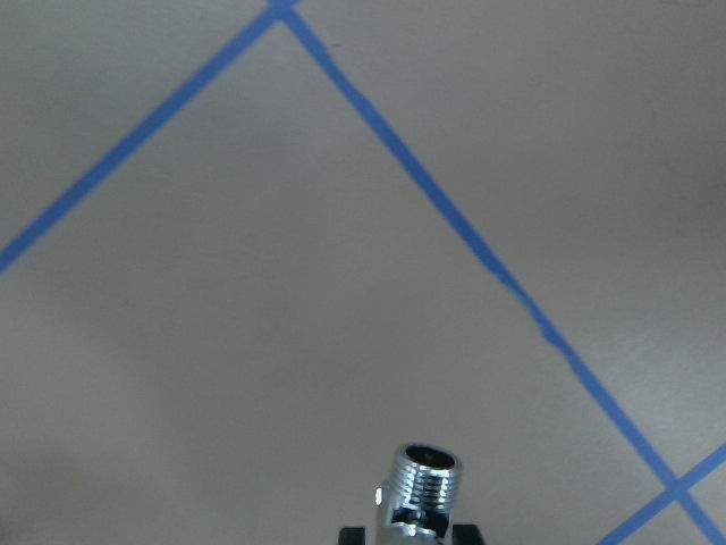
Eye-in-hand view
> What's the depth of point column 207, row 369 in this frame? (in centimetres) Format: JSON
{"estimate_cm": 36.5}
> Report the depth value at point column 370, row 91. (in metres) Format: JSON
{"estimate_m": 0.343}
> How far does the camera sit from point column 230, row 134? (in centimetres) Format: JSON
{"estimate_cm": 34.7}
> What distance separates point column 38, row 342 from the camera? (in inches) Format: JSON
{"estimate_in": 14.1}
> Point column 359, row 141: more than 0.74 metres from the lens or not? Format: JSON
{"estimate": false}
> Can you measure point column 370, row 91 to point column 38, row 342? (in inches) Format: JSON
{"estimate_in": 11.1}
